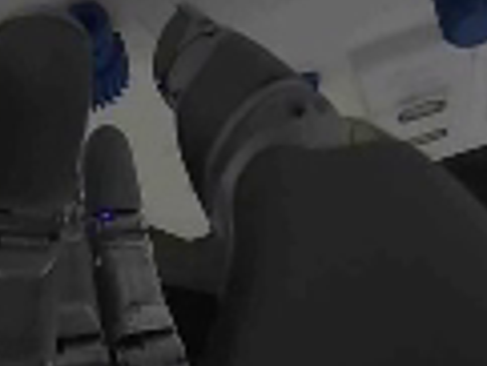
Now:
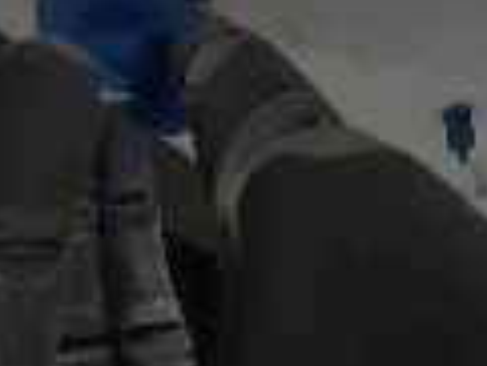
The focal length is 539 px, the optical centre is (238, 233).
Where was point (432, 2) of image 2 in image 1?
out of view
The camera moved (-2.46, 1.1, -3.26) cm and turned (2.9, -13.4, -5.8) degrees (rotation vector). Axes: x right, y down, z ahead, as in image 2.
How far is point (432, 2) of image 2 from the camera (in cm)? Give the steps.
In image 1: out of view, so can't triangulate
Depth by eye ~ 15.7 cm
